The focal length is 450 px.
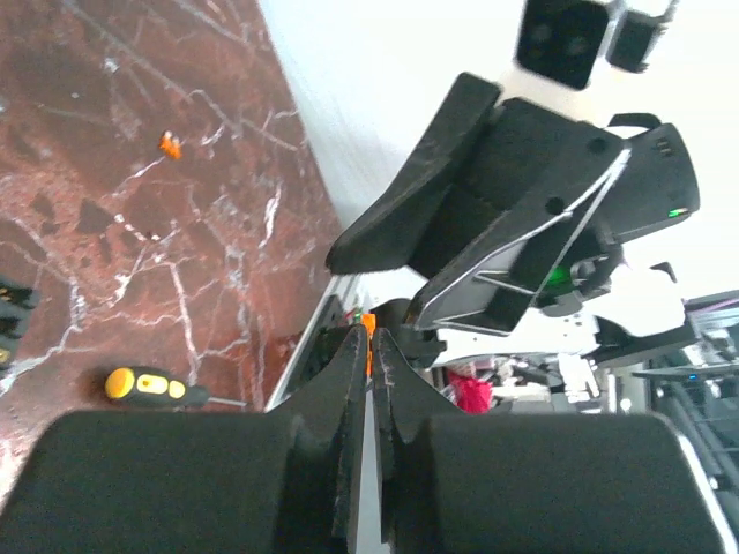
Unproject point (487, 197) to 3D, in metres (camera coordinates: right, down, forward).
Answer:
(0.055, -0.038, 0.213)

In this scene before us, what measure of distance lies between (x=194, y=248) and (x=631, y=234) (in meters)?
0.321

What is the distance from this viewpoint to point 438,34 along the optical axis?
62.1cm

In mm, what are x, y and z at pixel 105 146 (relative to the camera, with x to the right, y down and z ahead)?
(-183, -91, 309)

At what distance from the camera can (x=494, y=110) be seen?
0.214 meters

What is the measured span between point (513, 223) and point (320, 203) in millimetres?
521

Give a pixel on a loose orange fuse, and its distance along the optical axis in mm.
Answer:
[170, 144], 370 mm

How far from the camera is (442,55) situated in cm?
63.8

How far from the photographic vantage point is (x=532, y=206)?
0.594 feet

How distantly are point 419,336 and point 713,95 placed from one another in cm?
50.4

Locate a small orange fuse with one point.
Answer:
(368,328)

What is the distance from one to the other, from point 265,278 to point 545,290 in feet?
0.929

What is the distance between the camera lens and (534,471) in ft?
0.101

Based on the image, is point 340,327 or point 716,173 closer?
point 340,327

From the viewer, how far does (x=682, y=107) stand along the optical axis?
595 millimetres

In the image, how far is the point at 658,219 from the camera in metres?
0.251

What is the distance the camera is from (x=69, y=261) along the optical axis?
0.870ft

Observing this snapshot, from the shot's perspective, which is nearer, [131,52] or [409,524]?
[409,524]

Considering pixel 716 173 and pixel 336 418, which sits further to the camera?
pixel 716 173
